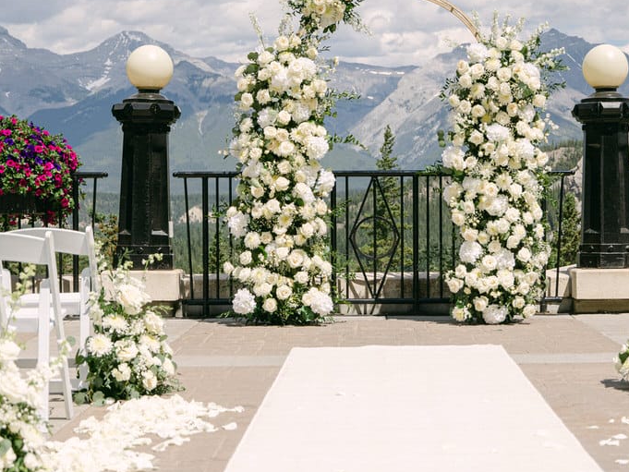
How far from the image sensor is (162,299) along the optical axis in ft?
32.0

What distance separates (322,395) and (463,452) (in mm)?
1455

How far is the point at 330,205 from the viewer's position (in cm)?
1042

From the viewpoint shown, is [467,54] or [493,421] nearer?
[493,421]

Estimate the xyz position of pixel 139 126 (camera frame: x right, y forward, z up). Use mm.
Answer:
(-1491, 9845, 937)

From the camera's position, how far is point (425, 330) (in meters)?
8.80

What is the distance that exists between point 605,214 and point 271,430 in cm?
558

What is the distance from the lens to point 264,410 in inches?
219

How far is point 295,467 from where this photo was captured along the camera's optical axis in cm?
439

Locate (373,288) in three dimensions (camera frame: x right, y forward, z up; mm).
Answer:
(542, 10416, -481)

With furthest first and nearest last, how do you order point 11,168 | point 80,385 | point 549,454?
point 11,168
point 80,385
point 549,454

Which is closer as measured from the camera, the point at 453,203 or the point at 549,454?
the point at 549,454

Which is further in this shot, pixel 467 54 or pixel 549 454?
pixel 467 54

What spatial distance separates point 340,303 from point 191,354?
8.34ft

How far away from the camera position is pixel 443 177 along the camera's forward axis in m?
9.67

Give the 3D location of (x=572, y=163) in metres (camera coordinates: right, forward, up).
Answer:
(16.90, 74.08, 4.79)

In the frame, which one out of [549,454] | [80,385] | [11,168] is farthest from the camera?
[11,168]

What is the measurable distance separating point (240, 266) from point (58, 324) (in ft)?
12.1

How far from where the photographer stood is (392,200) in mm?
10624

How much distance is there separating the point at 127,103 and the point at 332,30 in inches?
73.1

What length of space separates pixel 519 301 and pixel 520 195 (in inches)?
33.4

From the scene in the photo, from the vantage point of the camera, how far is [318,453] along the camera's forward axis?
462 centimetres

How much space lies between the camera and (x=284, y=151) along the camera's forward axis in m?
9.00
